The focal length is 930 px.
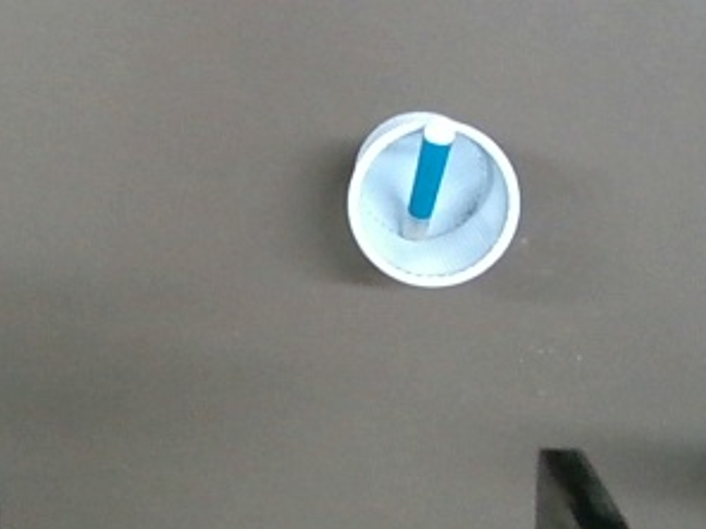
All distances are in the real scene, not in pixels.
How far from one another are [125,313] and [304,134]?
16.6 centimetres

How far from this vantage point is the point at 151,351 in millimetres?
611

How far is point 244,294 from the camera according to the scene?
23.67 inches

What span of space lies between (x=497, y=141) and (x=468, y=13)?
0.08 m

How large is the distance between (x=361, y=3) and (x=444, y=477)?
0.32 meters

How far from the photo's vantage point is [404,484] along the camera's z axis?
63.5cm

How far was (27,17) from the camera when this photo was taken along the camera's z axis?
0.56 m

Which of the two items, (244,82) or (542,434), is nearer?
(244,82)

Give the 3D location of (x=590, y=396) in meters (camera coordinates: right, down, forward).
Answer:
(0.153, 0.084, 0.620)

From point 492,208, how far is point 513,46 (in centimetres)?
10.8

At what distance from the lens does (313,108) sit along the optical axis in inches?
22.49

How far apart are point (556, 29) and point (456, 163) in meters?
0.10

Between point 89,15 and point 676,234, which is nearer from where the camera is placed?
point 89,15

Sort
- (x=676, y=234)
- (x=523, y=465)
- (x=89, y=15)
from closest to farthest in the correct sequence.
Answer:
(x=89, y=15) < (x=676, y=234) < (x=523, y=465)

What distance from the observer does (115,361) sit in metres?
0.61

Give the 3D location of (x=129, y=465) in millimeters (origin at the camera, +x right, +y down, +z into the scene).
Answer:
(-150, 134, 630)

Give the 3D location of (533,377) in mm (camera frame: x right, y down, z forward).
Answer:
(116, 72, 617)

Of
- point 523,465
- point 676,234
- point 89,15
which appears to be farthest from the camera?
point 523,465

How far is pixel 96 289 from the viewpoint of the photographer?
23.62 inches

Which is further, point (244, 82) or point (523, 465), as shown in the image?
point (523, 465)

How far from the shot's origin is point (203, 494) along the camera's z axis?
63.6 centimetres

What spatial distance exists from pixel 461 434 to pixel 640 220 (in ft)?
0.59

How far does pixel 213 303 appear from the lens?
603 millimetres
